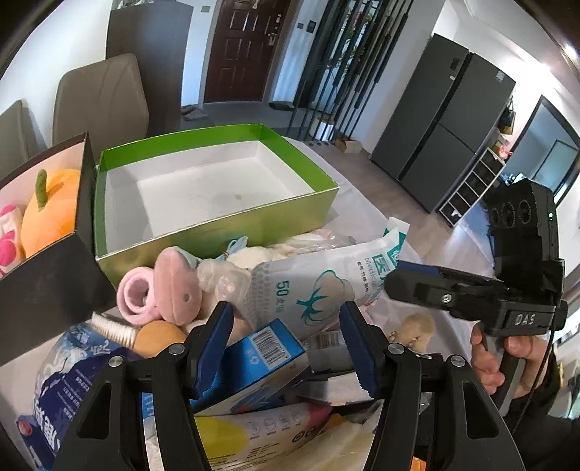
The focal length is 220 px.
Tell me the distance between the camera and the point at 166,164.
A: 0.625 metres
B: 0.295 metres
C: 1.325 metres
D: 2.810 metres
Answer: B
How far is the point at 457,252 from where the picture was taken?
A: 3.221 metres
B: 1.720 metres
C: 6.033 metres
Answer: B
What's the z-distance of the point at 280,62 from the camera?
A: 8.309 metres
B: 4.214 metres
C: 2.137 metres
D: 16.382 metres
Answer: C
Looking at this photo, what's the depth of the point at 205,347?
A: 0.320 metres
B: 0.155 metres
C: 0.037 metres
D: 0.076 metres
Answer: D
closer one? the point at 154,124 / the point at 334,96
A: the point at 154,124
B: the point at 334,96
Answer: A
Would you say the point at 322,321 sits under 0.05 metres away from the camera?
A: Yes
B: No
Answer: B
